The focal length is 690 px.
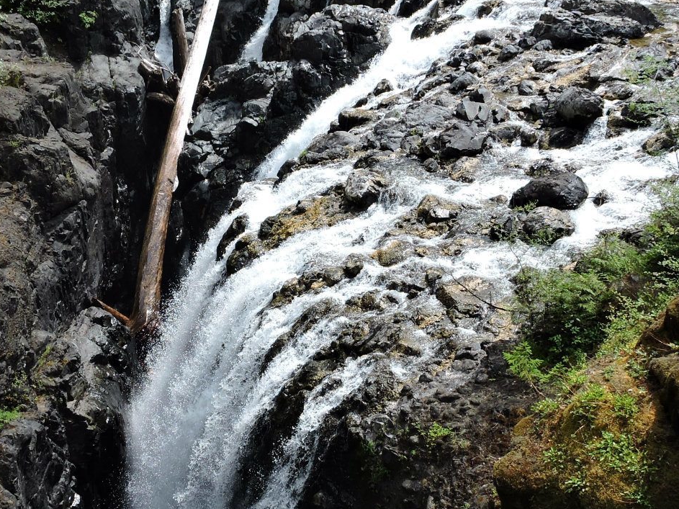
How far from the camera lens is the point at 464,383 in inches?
294

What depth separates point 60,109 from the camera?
12.1 metres

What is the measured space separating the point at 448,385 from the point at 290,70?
430 inches

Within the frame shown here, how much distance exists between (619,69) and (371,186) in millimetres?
5021

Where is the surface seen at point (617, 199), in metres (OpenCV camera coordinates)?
(3.76, -0.69, 9.97)

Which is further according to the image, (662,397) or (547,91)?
(547,91)

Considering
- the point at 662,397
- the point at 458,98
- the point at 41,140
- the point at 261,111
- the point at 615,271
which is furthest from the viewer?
the point at 261,111

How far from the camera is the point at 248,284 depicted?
11.1 m

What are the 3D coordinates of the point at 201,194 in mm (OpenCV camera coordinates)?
(-3283, -1362, 16054)

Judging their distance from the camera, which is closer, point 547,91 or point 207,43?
point 547,91

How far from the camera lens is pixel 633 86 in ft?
40.6

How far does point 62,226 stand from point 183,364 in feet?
10.3

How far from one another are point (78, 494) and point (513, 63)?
11.3m

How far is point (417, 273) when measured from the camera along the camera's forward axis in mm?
9411

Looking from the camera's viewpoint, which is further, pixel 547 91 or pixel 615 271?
pixel 547 91

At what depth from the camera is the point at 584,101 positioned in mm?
11874

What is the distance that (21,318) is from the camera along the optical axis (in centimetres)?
971

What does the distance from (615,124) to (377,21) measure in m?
7.18

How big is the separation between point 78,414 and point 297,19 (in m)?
12.9

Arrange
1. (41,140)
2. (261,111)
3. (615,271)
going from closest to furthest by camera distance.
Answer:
(615,271) → (41,140) → (261,111)

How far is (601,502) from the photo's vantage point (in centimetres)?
550

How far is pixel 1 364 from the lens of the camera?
8919mm

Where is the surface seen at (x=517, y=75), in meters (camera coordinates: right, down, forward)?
(3.26, -3.30, 13.71)
